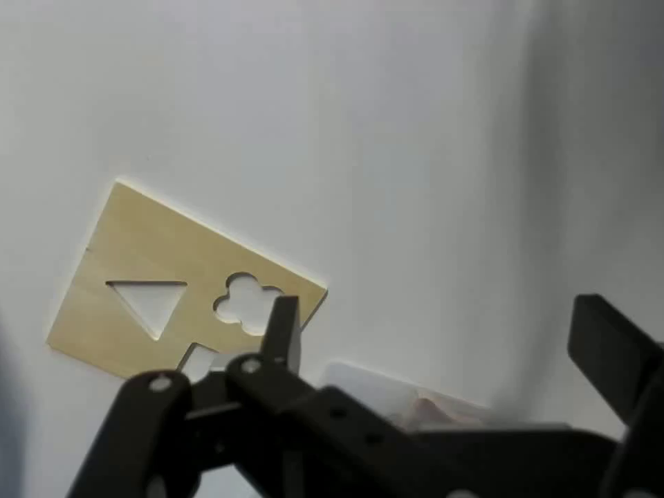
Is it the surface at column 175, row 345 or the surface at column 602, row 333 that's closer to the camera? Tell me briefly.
The surface at column 602, row 333 is closer to the camera.
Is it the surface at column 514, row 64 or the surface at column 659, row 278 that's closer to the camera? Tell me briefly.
The surface at column 514, row 64 is closer to the camera.
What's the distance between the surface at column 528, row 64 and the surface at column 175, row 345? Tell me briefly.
10.2in
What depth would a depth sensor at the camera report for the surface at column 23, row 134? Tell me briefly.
About 10.5in.
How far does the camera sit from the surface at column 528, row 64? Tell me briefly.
Maybe 10.0in.
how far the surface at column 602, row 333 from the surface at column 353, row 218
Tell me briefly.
~6.6in
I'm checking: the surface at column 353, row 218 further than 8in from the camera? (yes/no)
Yes
